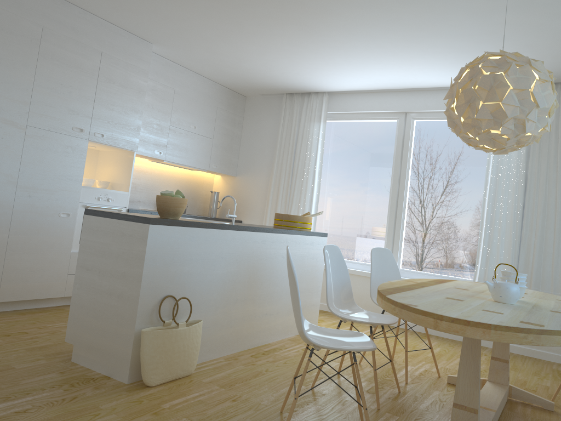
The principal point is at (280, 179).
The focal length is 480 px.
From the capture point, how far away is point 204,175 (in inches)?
269

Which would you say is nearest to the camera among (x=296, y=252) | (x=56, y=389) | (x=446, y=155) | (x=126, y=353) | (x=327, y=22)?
(x=56, y=389)

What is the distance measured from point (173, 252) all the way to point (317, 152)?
342cm

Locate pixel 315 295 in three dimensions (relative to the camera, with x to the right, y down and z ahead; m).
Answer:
(0.34, 1.12, 4.72)

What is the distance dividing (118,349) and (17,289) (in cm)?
173

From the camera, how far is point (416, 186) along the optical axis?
5.60m

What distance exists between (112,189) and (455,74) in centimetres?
375

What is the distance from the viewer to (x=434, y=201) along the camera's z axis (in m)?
5.47

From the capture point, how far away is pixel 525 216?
4.81 m

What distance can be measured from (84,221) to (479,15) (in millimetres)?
3156

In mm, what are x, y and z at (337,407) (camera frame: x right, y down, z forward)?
(327, 1308, 2794)

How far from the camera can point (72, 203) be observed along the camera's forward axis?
14.5 ft

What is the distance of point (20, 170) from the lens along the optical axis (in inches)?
157

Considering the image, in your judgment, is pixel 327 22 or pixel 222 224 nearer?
pixel 222 224

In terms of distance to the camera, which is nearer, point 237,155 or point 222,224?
point 222,224

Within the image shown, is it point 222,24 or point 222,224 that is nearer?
point 222,224

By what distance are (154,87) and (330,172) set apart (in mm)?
2376

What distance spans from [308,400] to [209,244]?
1.16 meters

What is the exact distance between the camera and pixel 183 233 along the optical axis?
308 cm

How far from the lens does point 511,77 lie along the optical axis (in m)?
2.73

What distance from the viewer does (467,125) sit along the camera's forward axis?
9.49ft

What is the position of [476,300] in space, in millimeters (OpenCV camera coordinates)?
(1043, 643, 2583)

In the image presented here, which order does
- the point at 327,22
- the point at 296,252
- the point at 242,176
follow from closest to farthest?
the point at 327,22 → the point at 296,252 → the point at 242,176
